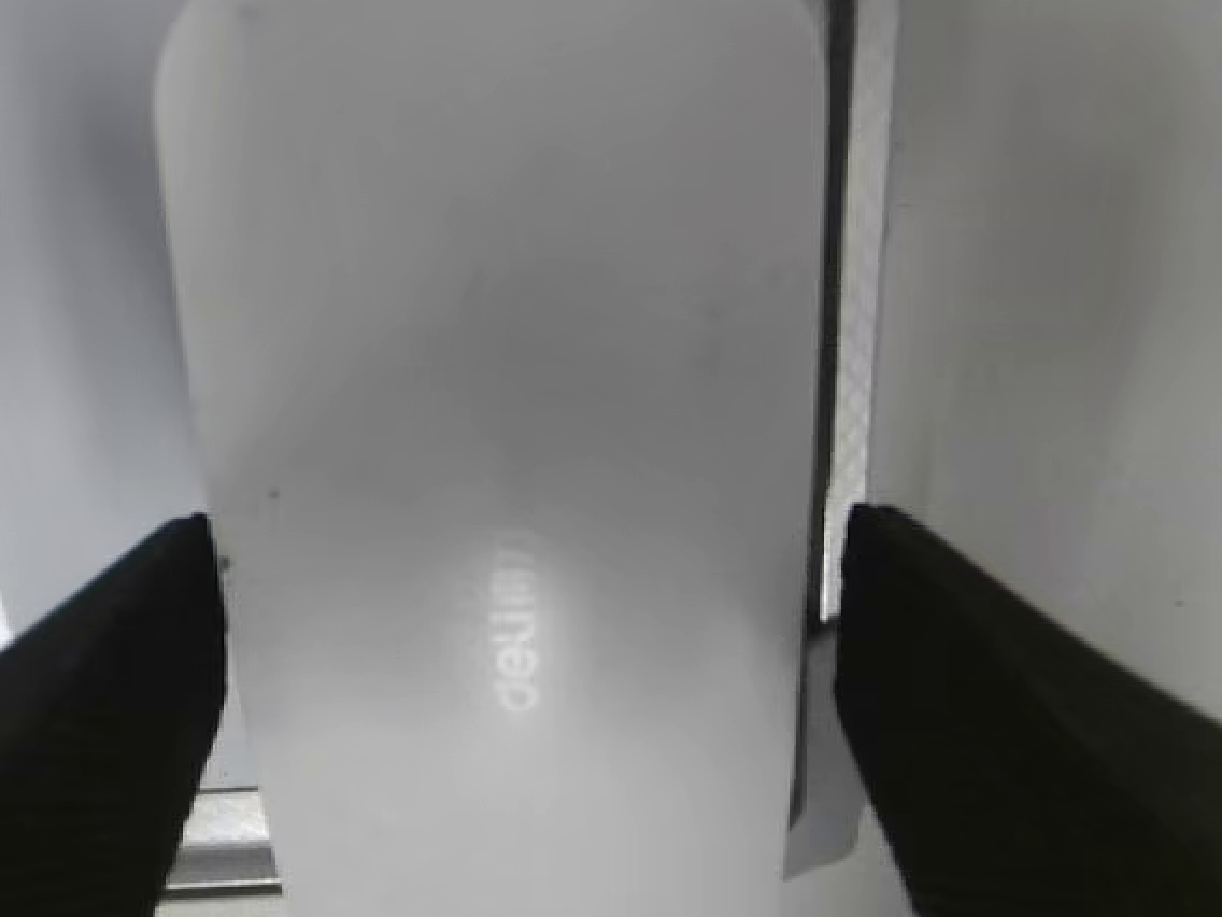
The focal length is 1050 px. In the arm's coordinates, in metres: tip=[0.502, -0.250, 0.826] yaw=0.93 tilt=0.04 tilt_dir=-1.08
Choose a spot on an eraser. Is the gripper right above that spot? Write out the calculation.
Eraser: pixel (523, 573)
Going straight down, the gripper lands at: (528, 582)
Gap right in the image ≈ -0.001 m
Gap up in the image ≈ 0.006 m
Image right, in the arm's axes = (cos(yaw), sin(yaw)) = (cos(0.93), sin(0.93)) = (0.598, 0.802)
Image up, in the arm's axes = (-sin(yaw), cos(yaw)) = (-0.802, 0.598)
Move = gap right * image right + gap up * image up = -0.001 * (0.598, 0.802) + 0.006 * (-0.802, 0.598) = (-0.005, 0.003) m
Goal = tip + move = (0.502, -0.250) + (-0.005, 0.003) = (0.497, -0.247) m
Length of the move = sqrt((-0.005)^2 + 0.003^2) = 0.006 m
Lined up (within 0.02 m)? 0.006 < 0.02, so yes
